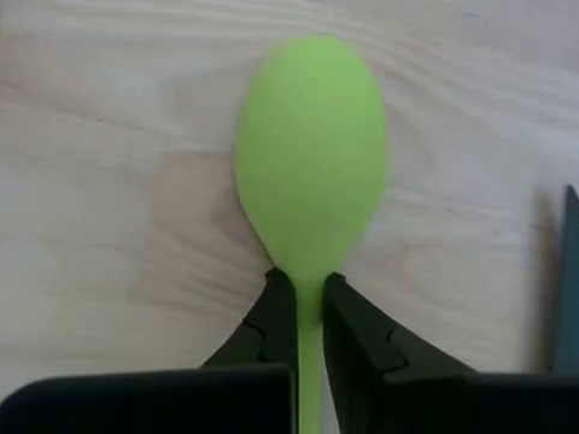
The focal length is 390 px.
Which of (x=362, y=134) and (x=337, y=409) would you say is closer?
(x=337, y=409)

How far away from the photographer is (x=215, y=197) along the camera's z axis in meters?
0.10

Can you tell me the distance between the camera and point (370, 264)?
0.368 feet

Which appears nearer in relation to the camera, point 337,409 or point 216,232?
point 337,409

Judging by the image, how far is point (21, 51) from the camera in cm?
9.5

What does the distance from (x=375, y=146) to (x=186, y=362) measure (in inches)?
3.11

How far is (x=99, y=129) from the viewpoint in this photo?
0.10m

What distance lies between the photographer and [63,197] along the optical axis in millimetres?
98

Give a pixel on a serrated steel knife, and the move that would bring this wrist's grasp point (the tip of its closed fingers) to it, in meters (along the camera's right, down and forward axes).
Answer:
(572, 283), offset (0.079, 0.000, 0.009)

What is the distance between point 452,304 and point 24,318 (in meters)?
0.12

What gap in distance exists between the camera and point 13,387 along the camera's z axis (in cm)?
9.8

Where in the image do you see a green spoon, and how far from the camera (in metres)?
(310, 144), 0.105 metres

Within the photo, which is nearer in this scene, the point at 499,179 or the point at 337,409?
the point at 337,409

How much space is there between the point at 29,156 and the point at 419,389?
10.2 centimetres

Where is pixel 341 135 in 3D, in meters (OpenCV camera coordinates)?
(0.014, -0.022, 0.106)

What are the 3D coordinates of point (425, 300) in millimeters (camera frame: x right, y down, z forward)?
(39, 24, 115)

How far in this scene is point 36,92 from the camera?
0.10 metres

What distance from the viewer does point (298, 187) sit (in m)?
0.10

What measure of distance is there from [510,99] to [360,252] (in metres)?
0.06
